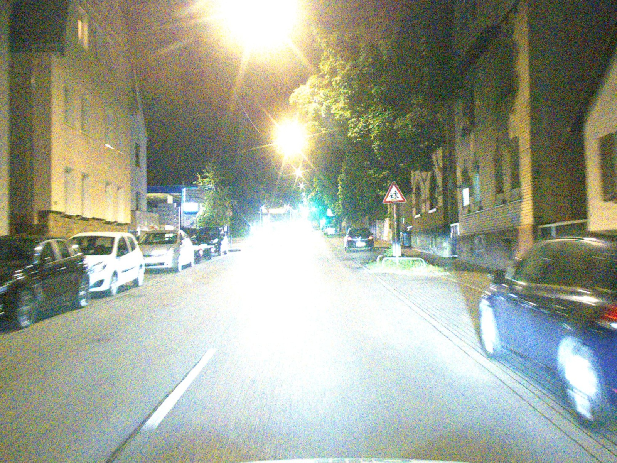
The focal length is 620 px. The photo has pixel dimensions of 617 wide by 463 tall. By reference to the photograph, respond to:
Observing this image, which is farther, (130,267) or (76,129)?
(76,129)

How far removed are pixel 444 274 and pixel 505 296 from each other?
12223 mm

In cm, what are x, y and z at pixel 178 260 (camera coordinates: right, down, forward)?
(-464, 99, 2241)

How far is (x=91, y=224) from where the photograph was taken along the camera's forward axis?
2497 cm

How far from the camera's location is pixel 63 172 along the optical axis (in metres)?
22.0

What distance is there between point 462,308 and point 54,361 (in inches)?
284

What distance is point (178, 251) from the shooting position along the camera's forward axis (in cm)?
2254

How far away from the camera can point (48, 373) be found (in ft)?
23.2

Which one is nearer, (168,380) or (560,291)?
(560,291)

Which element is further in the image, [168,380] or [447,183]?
[447,183]

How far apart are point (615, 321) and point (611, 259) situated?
0.54 metres

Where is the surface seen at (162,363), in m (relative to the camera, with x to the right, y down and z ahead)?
(-1.73, 1.49, 7.45)

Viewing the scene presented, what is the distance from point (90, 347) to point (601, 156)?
417 inches

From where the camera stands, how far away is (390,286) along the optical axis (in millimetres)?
16321

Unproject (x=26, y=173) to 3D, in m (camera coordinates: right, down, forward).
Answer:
(-9.44, -1.84, 21.16)

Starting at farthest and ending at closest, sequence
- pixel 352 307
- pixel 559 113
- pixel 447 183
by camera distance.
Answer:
pixel 447 183
pixel 559 113
pixel 352 307

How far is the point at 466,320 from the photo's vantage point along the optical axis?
1022 cm

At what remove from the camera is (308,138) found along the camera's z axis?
2151cm

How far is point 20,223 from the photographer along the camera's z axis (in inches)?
832

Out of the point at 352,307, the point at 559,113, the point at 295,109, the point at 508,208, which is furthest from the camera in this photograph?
the point at 295,109

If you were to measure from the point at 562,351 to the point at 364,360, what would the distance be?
2543 millimetres

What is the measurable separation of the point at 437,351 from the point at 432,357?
34cm

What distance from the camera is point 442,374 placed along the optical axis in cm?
657
